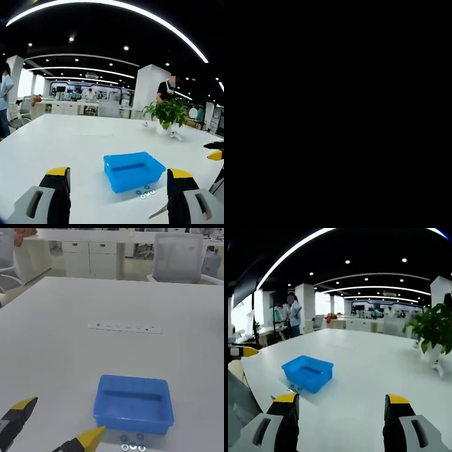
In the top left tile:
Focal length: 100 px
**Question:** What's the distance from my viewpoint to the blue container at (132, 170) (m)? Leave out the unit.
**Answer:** 0.291

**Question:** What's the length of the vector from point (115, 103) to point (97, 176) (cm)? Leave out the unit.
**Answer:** 181.9

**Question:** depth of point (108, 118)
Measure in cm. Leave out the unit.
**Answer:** 112.5

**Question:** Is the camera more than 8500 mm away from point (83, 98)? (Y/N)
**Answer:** N

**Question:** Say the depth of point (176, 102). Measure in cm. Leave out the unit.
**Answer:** 66.9

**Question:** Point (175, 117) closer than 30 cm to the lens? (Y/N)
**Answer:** N

